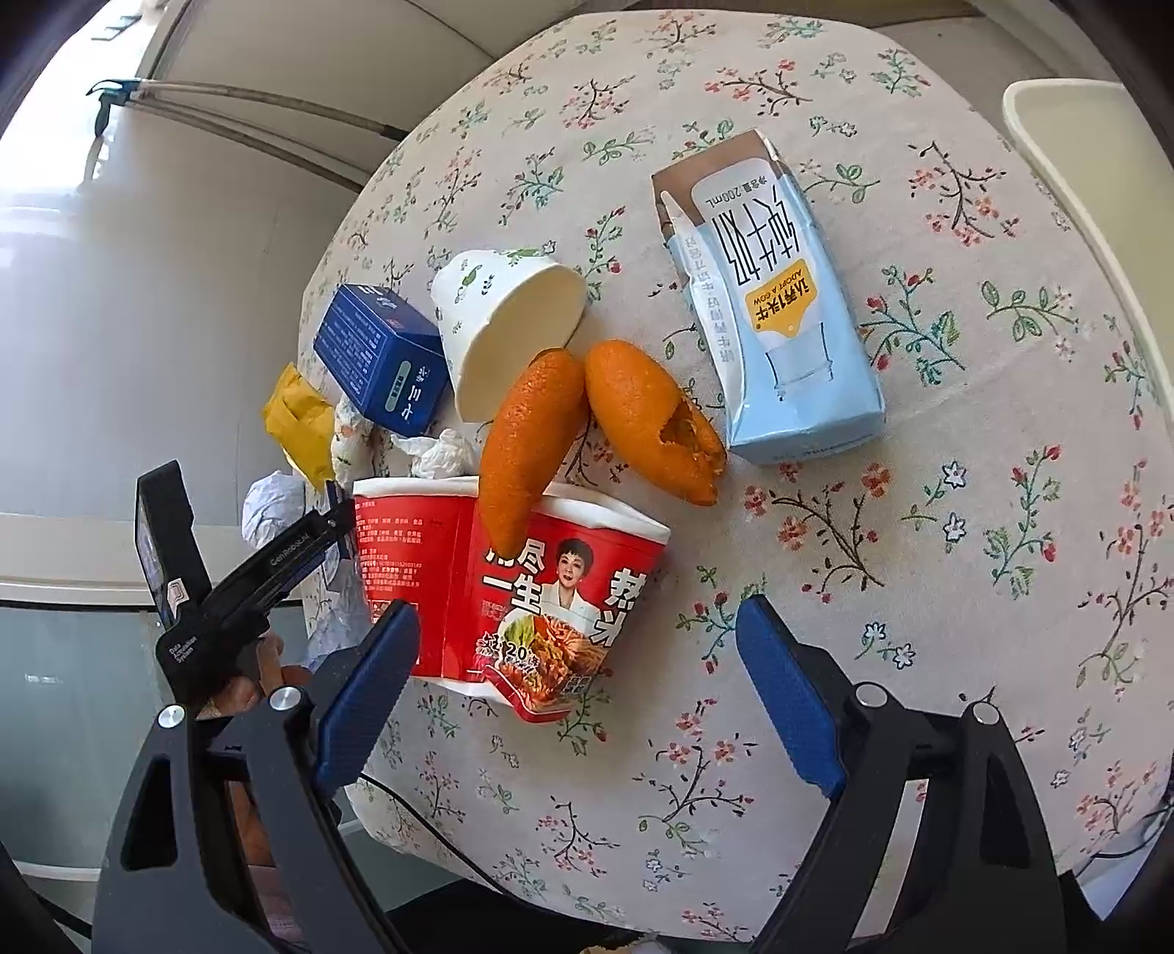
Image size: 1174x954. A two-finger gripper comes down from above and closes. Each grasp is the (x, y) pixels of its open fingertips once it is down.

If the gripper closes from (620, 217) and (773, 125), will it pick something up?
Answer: No

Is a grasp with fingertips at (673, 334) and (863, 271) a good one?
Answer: Yes

